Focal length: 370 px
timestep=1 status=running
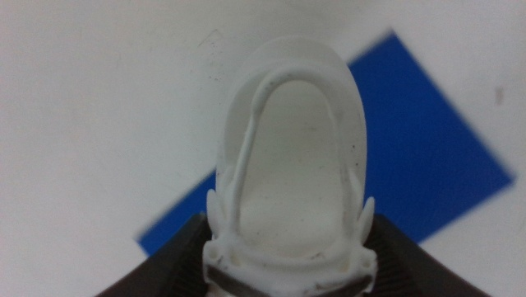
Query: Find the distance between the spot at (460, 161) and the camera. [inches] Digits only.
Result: 7.2
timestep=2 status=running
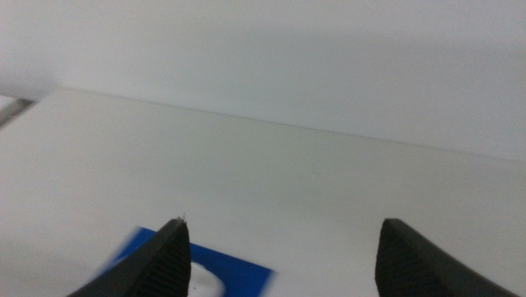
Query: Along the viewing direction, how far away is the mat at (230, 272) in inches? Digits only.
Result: 17.5
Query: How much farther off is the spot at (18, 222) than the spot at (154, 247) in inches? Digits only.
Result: 16.1
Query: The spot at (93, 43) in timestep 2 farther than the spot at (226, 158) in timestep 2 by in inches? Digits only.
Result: 4.7
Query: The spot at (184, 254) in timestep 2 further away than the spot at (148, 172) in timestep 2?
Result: No
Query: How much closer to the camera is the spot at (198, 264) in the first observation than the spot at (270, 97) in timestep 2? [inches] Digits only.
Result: 21.1
